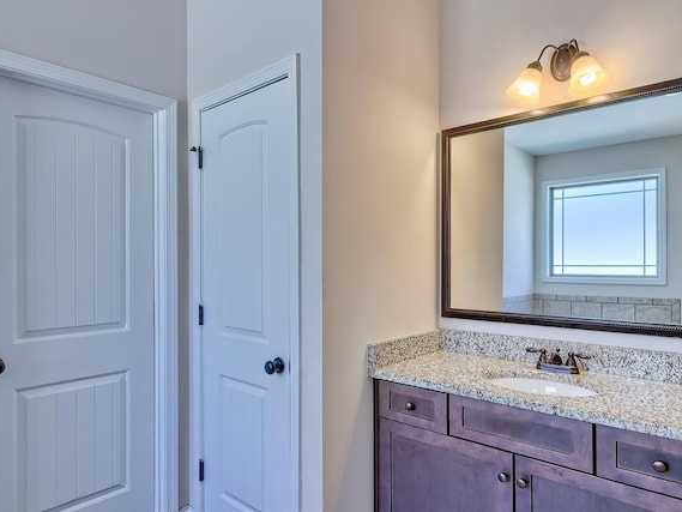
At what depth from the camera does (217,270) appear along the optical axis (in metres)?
2.10

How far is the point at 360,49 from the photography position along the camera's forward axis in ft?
5.71

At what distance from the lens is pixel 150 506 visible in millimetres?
2136

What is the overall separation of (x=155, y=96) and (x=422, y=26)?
132cm

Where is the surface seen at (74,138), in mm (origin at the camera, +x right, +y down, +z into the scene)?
(-1165, -514, 1907)

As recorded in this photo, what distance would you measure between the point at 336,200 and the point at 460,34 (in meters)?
1.15

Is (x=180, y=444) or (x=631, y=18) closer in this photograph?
(x=631, y=18)

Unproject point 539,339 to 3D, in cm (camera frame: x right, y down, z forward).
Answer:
(85, 36, 188)

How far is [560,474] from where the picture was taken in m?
1.35

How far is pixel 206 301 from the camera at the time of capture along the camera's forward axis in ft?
7.07

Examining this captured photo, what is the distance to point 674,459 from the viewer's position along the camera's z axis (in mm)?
1173

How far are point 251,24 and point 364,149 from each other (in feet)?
2.48

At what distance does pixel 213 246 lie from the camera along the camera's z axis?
212 cm

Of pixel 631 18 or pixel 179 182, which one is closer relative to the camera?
pixel 631 18

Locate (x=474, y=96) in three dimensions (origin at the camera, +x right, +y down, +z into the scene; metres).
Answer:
(0.63, -0.75, 2.07)

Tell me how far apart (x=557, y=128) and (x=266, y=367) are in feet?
5.14

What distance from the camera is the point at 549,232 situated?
75.4 inches

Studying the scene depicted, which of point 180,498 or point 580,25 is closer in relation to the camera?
point 580,25

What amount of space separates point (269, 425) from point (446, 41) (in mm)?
1964

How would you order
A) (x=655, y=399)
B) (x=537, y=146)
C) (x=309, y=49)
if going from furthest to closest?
(x=537, y=146) > (x=309, y=49) > (x=655, y=399)

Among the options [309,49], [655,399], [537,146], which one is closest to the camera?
[655,399]

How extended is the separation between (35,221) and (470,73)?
6.66 ft

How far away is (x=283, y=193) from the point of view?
1756 mm
